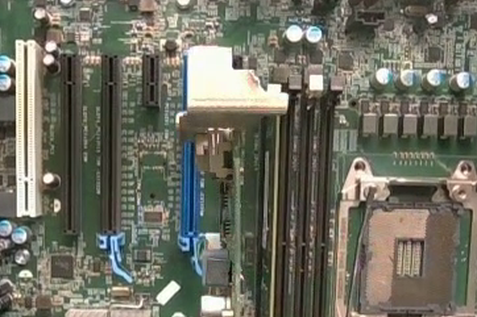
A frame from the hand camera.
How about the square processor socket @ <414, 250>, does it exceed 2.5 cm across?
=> Yes
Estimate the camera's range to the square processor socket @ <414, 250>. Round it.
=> The depth is 27 cm.
